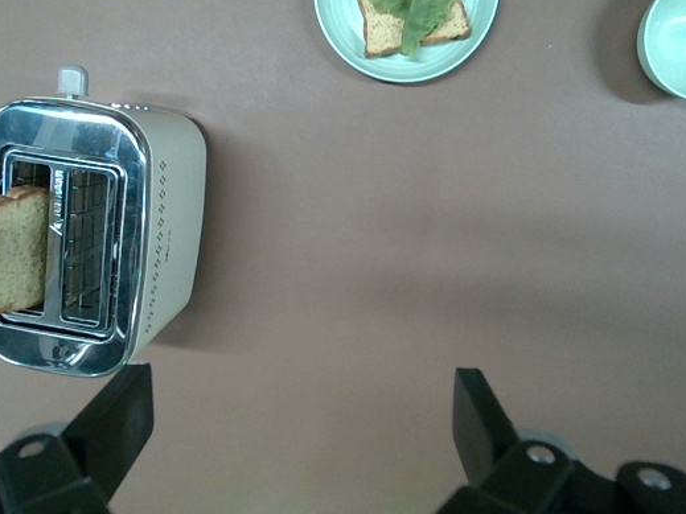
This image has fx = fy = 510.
Can you see if the toaster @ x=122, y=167 is left of the fingertips?
Options: Yes | No
=> Yes
Would you say the end effector should go up or down, in its camera view, to point directly at the toaster?
Options: down | up
=> up
Does the TCP fall short of the toaster after 0.67 metres along its heading?
Options: No | Yes
=> No
